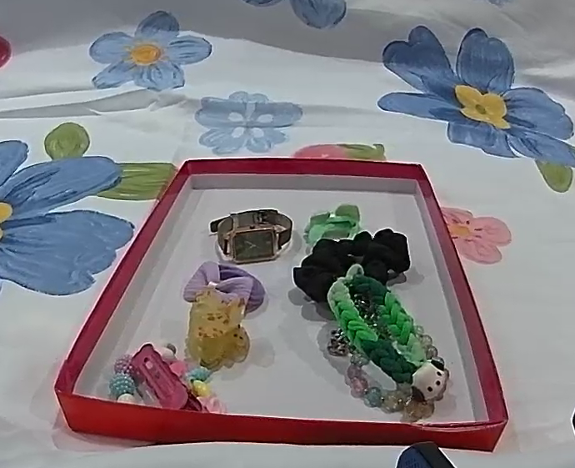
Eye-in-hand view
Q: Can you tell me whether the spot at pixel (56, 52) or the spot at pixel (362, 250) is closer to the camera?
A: The spot at pixel (362, 250)
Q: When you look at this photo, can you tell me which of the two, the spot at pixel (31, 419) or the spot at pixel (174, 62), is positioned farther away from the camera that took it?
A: The spot at pixel (174, 62)
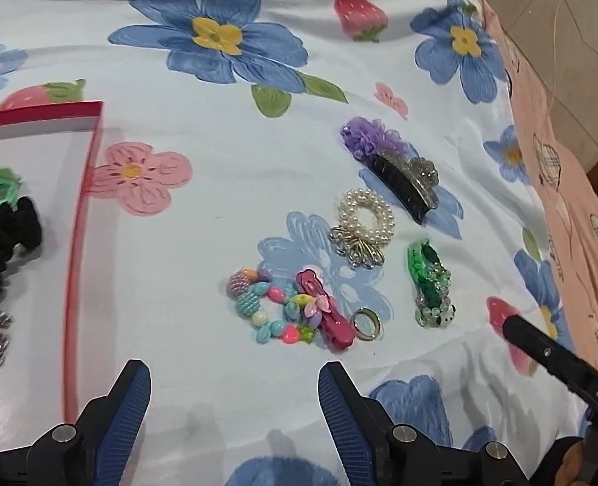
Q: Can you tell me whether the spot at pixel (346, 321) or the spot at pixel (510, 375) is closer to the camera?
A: The spot at pixel (346, 321)
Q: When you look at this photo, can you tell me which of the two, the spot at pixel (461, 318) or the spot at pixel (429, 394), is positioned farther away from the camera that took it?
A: The spot at pixel (461, 318)
